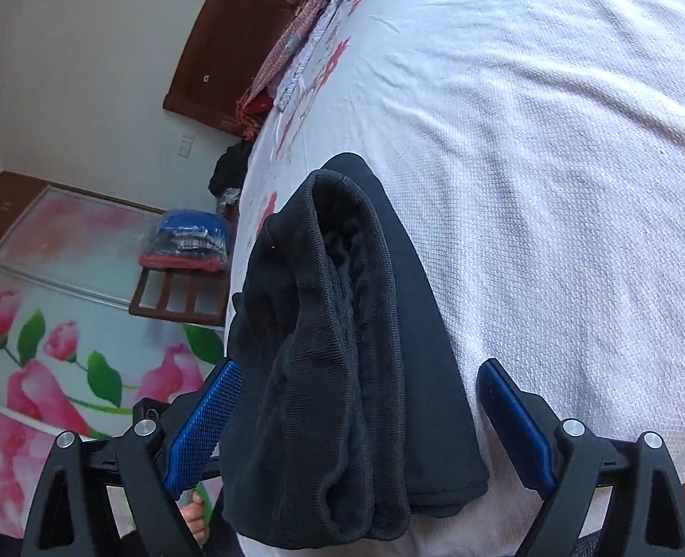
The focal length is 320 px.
| nearest to cam (pixel (91, 359)|pixel (105, 222)) | Pixel (91, 359) |
| pixel (313, 5) observed depth | 82 cm |
| deeper object, pixel (481, 372) vs pixel (561, 449) | Pixel (481, 372) |
